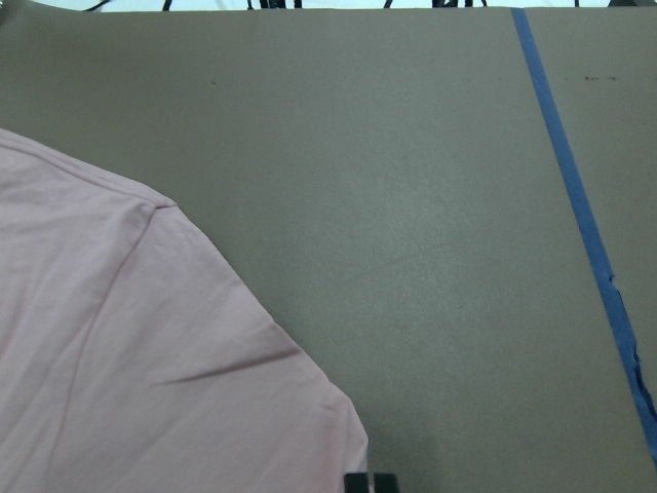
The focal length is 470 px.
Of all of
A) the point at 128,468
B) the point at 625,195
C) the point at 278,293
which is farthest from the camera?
the point at 625,195

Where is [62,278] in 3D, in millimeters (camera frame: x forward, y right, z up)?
(237, -134, -17)

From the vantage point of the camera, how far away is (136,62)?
1.057 ft

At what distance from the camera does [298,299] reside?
9.22 inches

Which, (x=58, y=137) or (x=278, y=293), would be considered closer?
(x=278, y=293)

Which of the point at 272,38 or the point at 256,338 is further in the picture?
the point at 272,38

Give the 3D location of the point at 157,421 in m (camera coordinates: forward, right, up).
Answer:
(0.205, -0.074, -0.076)

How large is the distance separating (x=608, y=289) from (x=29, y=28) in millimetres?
409

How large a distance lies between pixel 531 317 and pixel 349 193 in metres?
0.114

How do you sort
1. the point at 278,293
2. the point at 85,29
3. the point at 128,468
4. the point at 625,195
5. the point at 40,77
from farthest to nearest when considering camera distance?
1. the point at 85,29
2. the point at 40,77
3. the point at 625,195
4. the point at 278,293
5. the point at 128,468

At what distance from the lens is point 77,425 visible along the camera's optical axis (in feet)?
0.664

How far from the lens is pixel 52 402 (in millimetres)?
207

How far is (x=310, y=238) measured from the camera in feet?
0.828

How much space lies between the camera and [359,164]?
10.94 inches

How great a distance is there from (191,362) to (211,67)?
20.2cm

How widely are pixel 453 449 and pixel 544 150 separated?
18.3 cm

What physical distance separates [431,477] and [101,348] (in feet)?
0.515

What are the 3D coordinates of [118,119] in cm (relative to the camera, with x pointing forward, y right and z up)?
(29.5, -13.1, 7.8)

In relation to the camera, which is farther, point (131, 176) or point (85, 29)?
point (85, 29)

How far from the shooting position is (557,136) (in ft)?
0.953

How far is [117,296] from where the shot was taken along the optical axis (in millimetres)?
233

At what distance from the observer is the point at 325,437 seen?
20.2 centimetres

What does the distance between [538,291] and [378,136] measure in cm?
12.8
